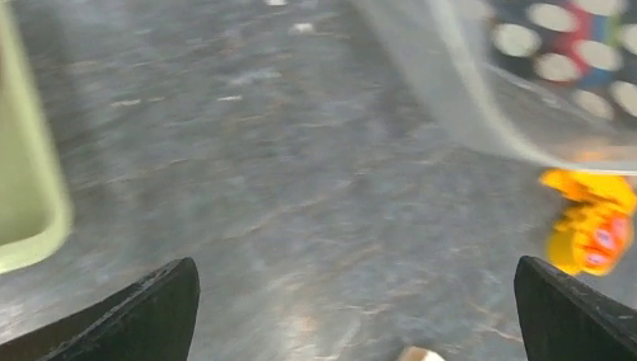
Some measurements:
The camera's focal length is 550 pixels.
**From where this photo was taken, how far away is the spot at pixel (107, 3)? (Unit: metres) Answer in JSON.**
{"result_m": 0.343}

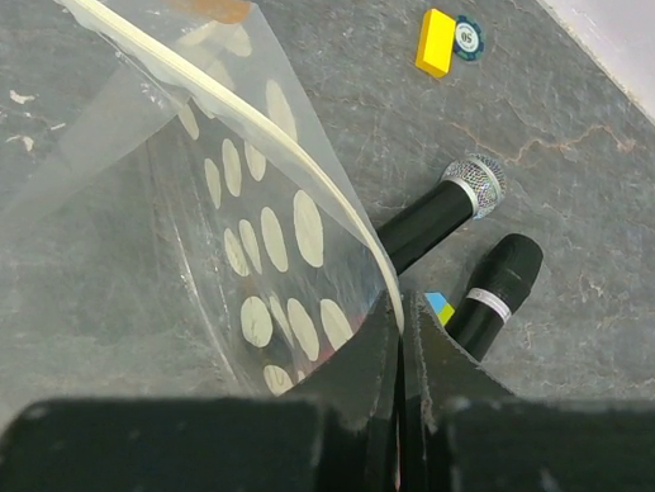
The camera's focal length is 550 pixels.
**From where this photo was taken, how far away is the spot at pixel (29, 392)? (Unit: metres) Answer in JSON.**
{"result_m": 0.305}

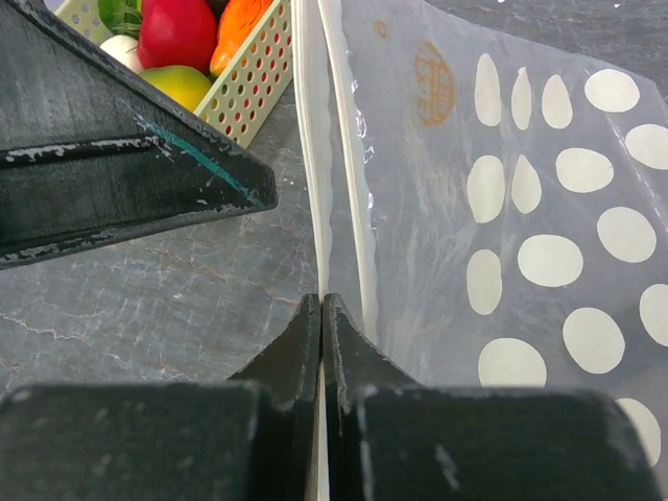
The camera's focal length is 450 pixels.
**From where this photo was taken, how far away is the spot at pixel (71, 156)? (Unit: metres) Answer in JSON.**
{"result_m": 0.108}

